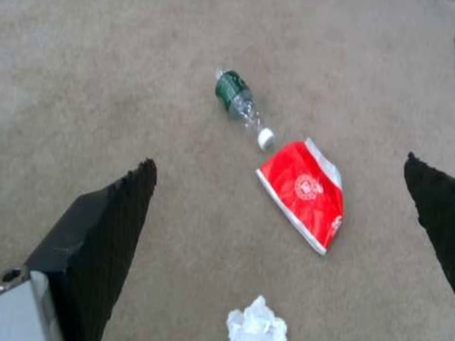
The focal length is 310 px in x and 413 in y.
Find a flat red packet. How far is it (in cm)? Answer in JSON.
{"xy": [303, 194], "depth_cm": 52.7}
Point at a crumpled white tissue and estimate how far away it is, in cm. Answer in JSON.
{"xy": [254, 336], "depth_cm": 40.7}
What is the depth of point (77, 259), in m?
0.071
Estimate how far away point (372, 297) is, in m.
0.472
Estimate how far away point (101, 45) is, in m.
0.762
